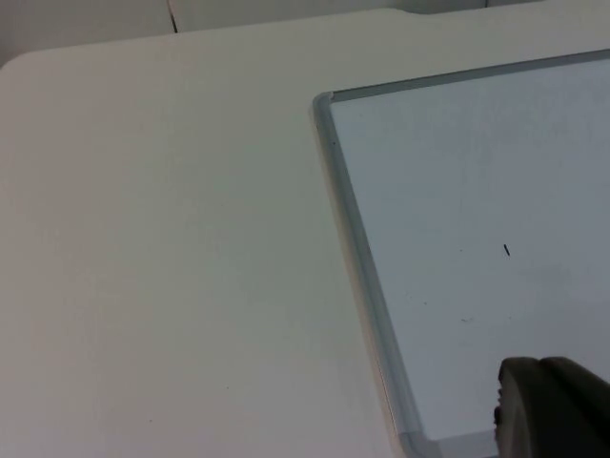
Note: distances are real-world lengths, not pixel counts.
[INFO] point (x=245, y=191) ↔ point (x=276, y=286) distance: 11 cm.
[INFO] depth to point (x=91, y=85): 65 cm.
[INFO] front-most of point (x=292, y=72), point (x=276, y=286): Point (x=276, y=286).
